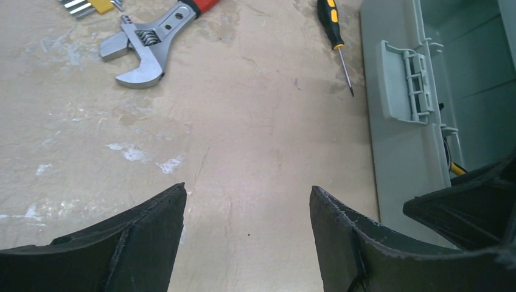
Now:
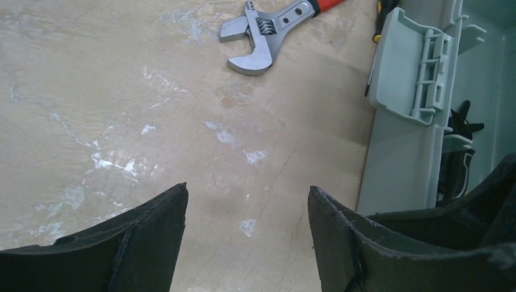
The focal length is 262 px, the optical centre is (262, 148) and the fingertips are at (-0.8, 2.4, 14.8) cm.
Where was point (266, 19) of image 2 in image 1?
[146, 30]
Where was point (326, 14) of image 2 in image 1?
[209, 13]
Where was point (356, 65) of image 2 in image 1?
[250, 55]
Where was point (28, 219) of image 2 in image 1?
out of view
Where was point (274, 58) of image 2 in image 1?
[165, 66]
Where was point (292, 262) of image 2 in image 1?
[232, 254]
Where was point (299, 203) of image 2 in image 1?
[226, 197]
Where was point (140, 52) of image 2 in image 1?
[11, 90]
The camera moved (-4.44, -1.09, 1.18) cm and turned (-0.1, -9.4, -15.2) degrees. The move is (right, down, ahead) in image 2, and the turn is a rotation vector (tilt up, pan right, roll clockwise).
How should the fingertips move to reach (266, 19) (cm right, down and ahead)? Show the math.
Same point in image 1: (146, 30)
Lens distortion: small
With the camera's turn undone = (146, 30) rotated by (0.1, 9.4, 15.2) degrees = (226, 15)
Disparity in x = 226 − 266 = -40 px
Pixels from centre = 226 − 262 = -36 px
Depth = (focal length × move right − pixels from centre × move ahead) ÷ disparity = (262 × (-4.44) − (-36) × 1.18) ÷ (-40) = (-1163.28 − (-42.48)) ÷ (-40) = -1120.8 ÷ (-40) = 28.0 cm
Right of the camera = (x − centre x) × depth ÷ focal length = (266 − 262) × 28.0 ÷ 262 = 0.4 cm
Down from the camera = (y − centre y) × depth ÷ focal length = (19 − 148) × 28.0 ÷ 262 = -13.8 cm
Offset = (right, down, depth) − fingertips = (0.4, -13.8, 28.0) − (-0.8, 2.4, 14.8) = (1.2, -16.2, 13.2) cm
Between the fingers? no
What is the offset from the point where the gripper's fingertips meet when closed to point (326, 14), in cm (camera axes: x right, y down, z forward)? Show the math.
Same point in image 1: (209, 13)
Lens distortion: small
With the camera's turn undone = (209, 13) rotated by (0.1, 9.4, 15.2) degrees = (289, 10)
Disparity in x = 289 − 326 = -37 px
Pixels from centre = 289 − 262 = 27 px
Depth = (focal length × move right − pixels from centre × move ahead) ÷ disparity = (262 × (-4.44) − 27 × 1.18) ÷ (-37) = (-1163.28 − 31.86) ÷ (-37) = -1195.14 ÷ (-37) = 32.3 cm
Right of the camera ≈ 8.0 cm
Down from the camera ≈ -16.7 cm
Offset = (right, down, depth) − fingertips = (8.0, -16.7, 32.3) − (-0.8, 2.4, 14.8) = (8.8, -19.1, 17.5) cm
Between the fingers? no
